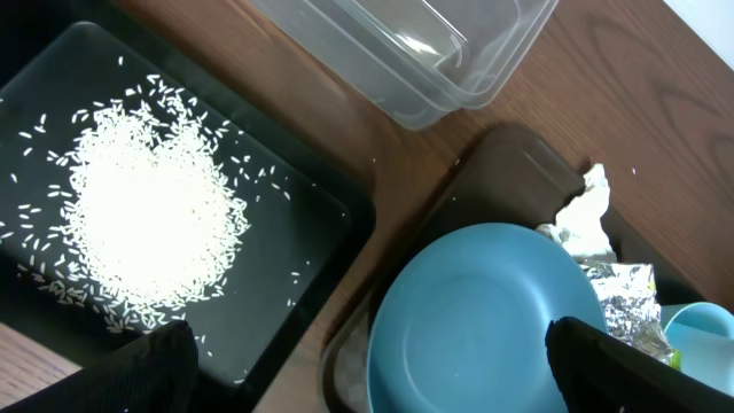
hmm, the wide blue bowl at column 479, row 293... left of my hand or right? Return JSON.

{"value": "right"}

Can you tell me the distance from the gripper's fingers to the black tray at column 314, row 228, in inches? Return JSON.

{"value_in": 7.9}

